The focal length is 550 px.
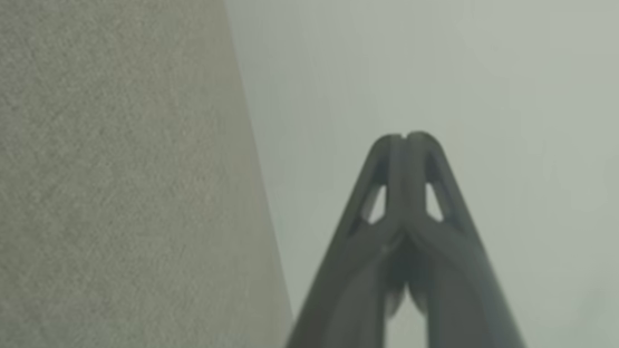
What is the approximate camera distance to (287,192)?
0.822 metres

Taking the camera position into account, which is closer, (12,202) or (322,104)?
(12,202)

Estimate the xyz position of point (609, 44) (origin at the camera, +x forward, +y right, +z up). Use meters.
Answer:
(0.583, 0.352, 0.152)

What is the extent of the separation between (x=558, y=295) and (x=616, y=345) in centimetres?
19.3

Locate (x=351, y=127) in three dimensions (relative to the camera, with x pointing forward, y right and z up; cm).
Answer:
(72.7, 5.6, 6.1)

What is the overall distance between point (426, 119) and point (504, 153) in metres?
0.123

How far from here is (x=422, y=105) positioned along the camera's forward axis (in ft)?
2.252

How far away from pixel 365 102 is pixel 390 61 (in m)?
0.068

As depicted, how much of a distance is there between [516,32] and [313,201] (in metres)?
0.385

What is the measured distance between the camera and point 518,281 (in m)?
0.872

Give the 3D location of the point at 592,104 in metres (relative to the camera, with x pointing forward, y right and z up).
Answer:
(0.639, 0.358, 0.086)

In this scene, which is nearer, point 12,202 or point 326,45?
point 12,202

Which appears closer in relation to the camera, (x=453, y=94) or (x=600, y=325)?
(x=453, y=94)

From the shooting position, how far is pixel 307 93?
2.313 ft

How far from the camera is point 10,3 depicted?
8.11 inches

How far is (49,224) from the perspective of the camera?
0.230 metres

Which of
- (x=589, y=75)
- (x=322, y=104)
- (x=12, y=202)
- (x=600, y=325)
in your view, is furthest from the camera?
(x=600, y=325)

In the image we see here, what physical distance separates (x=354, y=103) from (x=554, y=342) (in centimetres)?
62.6

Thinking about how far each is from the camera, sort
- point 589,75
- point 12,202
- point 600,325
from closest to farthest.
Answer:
1. point 12,202
2. point 589,75
3. point 600,325

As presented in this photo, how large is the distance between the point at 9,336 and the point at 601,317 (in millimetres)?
946

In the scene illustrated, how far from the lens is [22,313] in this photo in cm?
21.8

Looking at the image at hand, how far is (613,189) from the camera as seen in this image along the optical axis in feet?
2.370

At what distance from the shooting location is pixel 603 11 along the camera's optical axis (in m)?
0.559
